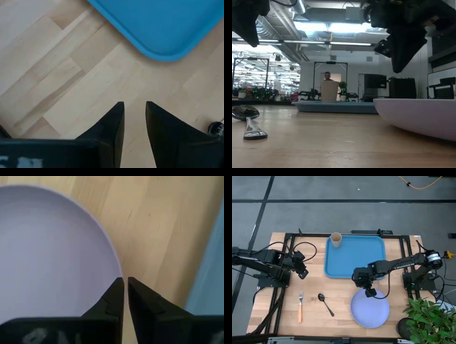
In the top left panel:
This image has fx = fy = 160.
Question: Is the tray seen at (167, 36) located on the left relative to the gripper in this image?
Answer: No

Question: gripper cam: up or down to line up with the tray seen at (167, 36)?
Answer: Up

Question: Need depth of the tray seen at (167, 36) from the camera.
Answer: Roughly 302 millimeters

